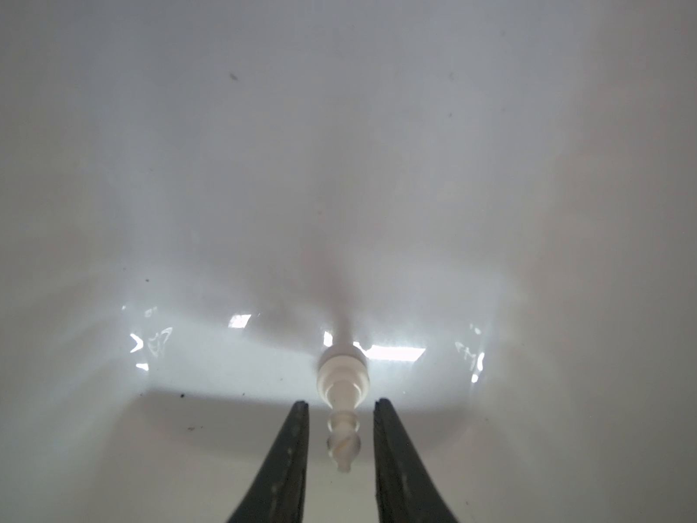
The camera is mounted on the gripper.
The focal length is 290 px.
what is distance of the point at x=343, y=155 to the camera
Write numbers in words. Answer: nine centimetres
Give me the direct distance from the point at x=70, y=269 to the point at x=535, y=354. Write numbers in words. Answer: fifteen centimetres
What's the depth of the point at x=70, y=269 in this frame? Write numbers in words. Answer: nine centimetres
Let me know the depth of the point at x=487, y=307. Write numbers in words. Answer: eleven centimetres
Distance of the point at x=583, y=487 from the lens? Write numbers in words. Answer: eight centimetres
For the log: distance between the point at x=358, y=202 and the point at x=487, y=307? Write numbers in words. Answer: six centimetres
